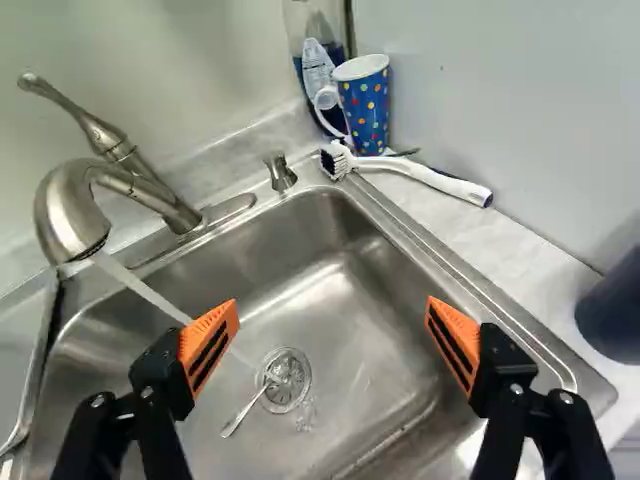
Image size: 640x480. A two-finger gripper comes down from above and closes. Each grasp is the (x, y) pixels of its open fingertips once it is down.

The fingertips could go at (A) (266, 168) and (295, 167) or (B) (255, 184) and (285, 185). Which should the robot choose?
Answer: A

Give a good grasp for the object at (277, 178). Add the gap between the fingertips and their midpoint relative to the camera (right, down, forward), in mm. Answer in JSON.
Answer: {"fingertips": [[265, 176], [293, 164]], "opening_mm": 59, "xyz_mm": [-94, -149, 453]}

